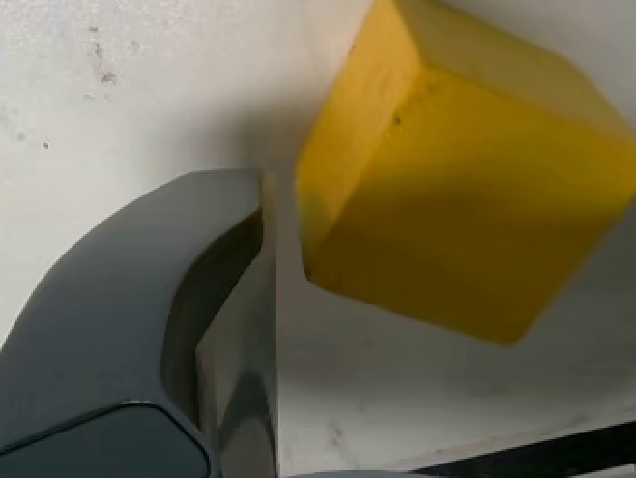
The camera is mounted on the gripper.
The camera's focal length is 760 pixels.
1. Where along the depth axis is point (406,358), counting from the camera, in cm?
That's 18.7 cm.
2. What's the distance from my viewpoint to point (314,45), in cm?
Maybe 14.0 cm.
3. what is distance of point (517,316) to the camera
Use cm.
13.2 cm from the camera.
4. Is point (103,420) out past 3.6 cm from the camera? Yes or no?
Yes
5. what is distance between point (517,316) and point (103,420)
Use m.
Just about 0.081 m.
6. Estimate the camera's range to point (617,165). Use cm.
The depth is 11.7 cm.
